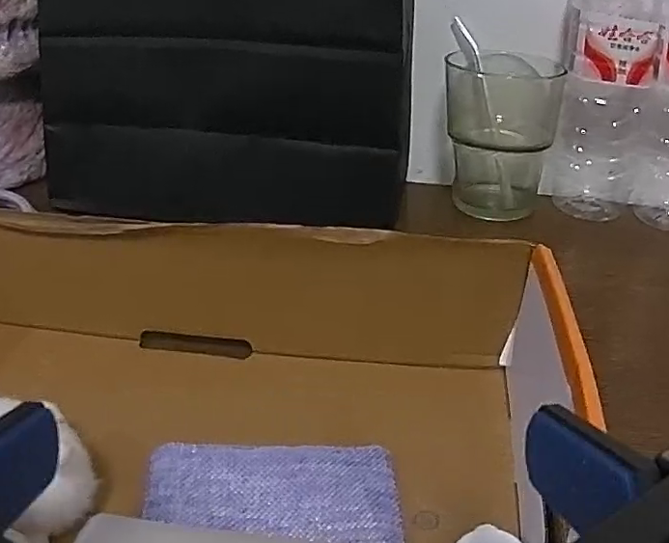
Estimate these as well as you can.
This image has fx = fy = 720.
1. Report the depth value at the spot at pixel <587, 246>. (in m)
0.474 m
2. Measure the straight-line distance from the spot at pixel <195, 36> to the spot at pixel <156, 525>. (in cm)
32.6 cm
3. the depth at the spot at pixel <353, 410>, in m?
0.322 m
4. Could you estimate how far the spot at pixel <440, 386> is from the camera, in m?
0.336 m
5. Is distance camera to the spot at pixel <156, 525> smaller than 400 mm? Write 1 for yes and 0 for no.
1
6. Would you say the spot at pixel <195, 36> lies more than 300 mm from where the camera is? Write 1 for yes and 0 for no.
1
